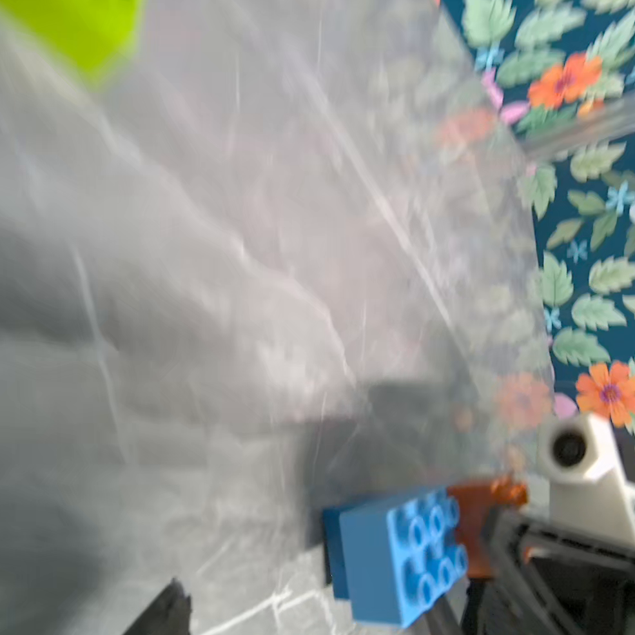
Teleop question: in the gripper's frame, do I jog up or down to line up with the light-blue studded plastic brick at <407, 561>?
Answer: down
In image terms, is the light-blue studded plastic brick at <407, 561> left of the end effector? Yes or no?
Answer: no
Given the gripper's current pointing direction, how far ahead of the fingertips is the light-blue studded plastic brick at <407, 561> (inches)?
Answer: 1.5
